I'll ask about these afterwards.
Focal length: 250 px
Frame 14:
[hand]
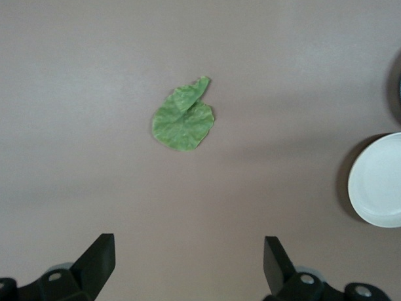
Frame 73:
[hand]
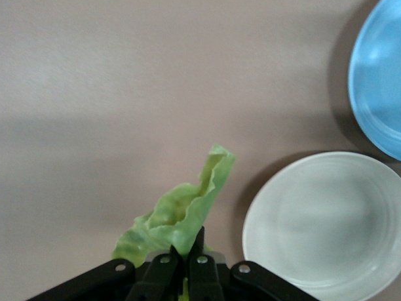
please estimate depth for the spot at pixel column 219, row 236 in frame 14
538 mm from the camera.
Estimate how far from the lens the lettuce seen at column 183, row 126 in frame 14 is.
Maybe 483 mm.
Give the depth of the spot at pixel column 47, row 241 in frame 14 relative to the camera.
The spot at pixel column 47, row 241 in frame 14 sits about 537 mm away.
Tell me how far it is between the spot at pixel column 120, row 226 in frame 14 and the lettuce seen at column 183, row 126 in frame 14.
Just about 250 mm.
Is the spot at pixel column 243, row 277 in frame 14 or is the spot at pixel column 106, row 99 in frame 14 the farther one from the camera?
It's the spot at pixel column 243, row 277 in frame 14.
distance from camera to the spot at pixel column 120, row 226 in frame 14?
Looks like 531 mm.
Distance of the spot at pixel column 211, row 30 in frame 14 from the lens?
453 mm, roughly.
